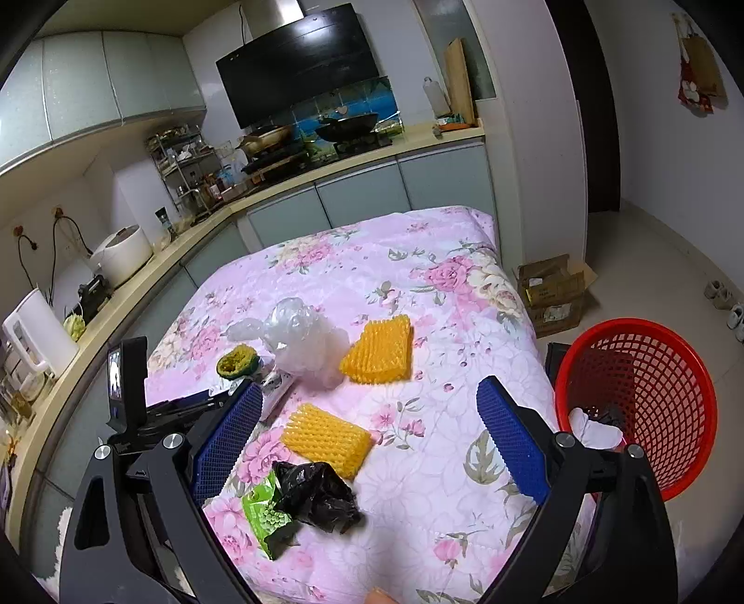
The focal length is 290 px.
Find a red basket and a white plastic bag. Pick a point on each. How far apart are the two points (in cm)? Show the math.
Red basket: at (608, 378), depth ≈ 25.9 cm
White plastic bag: at (308, 349), depth ≈ 25.6 cm
Gap across the image ≈ 36.1 cm
Depth gap = 25.9 - 25.6 = 0.3 cm
Distance = sqrt(gap across the image^2 + depth gap^2) = sqrt(36.1^2 + 0.3^2) = 36.1 cm
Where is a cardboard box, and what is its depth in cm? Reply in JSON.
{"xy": [551, 286], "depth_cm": 87.9}
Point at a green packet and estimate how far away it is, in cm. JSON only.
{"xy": [272, 527], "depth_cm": 15.1}
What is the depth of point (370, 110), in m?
1.354
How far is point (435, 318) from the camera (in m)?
0.305
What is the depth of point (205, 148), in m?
1.322
